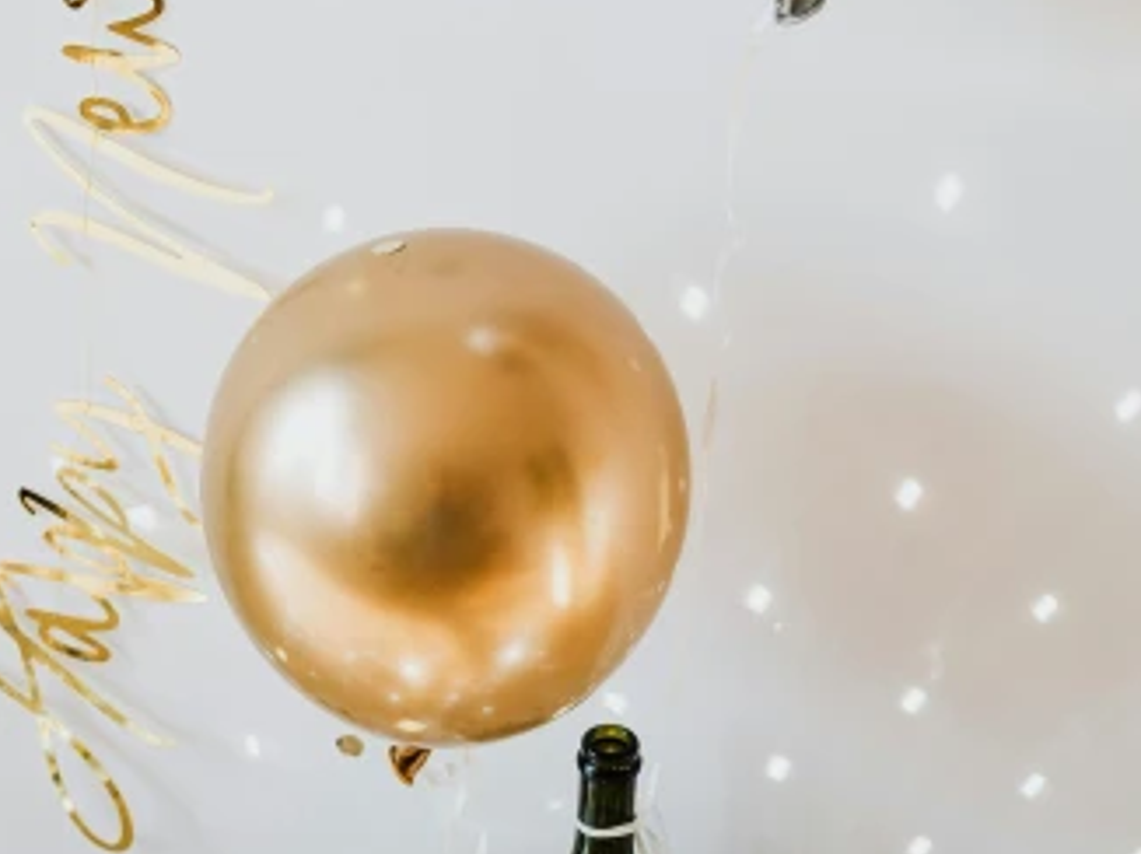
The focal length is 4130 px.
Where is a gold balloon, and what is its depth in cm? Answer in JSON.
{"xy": [446, 484], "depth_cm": 201.7}
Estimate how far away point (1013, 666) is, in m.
2.419
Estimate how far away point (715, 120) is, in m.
2.297
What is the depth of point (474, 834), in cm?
258.1
